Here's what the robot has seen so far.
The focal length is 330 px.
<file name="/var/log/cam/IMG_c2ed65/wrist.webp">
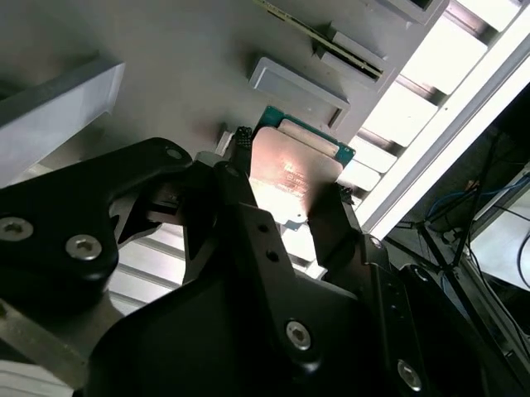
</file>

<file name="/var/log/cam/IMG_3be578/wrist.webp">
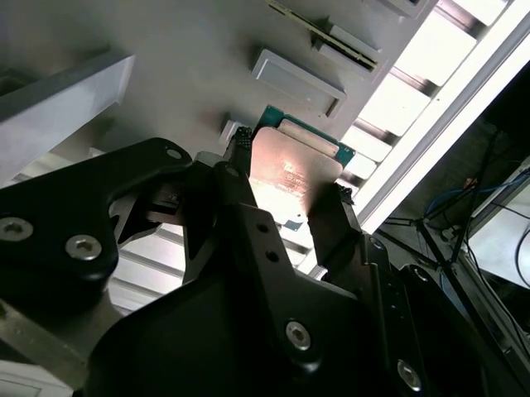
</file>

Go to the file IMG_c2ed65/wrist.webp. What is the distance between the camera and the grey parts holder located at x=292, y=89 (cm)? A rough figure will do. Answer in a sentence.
The estimated depth of the grey parts holder located at x=292, y=89 from the camera is 18 centimetres.
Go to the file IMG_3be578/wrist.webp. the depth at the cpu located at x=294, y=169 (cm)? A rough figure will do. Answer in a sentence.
The z-distance from the camera to the cpu located at x=294, y=169 is 15 centimetres.
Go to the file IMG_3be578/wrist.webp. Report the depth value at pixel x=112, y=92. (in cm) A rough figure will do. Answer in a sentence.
The estimated depth of pixel x=112, y=92 from the camera is 20 centimetres.
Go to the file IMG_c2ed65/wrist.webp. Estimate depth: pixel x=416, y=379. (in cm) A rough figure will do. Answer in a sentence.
The range from the camera to pixel x=416, y=379 is 7 centimetres.
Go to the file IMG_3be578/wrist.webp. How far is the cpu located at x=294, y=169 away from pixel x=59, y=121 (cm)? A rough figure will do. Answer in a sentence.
As the crow flies, the cpu located at x=294, y=169 to pixel x=59, y=121 is 11 centimetres.
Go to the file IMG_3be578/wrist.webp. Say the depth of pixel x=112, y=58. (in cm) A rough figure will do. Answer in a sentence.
As far as I can tell, pixel x=112, y=58 is 19 centimetres from the camera.
